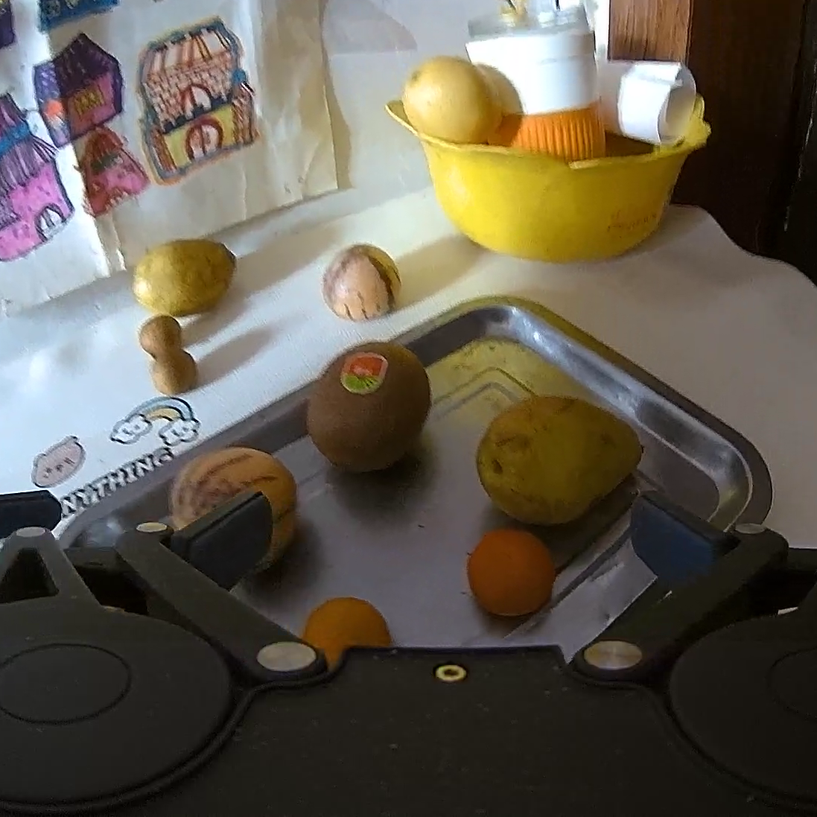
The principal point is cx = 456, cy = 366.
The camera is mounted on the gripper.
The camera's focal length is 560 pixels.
- Where in 3D space is the brown kiwi, relative to the camera? Use the camera axes x right, y down, z forward and give the answer in m.
= (-0.034, 0.019, 0.231)
- Relative to the camera, what is the 3D location of the yellow-green pear? Give three values in m along the axes x right, y down, z forward.
= (0.038, 0.035, 0.200)
